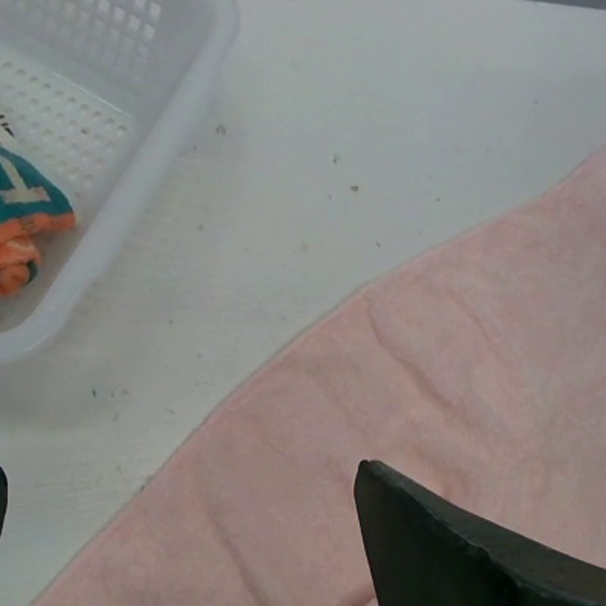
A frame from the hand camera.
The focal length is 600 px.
| tool tip to the pink towel @ (516,368) | 36.6 centimetres |
